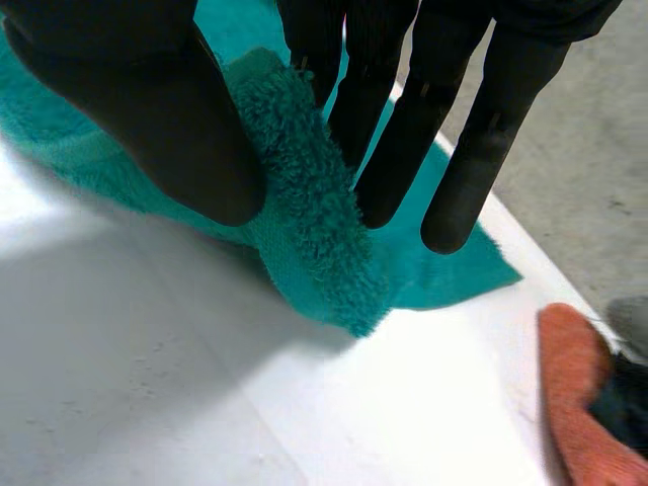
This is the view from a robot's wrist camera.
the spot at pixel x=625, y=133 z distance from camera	19.6 inches
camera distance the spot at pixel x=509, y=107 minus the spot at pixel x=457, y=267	-7.9 inches
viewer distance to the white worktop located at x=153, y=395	4.7 inches
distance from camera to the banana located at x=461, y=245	not in this picture
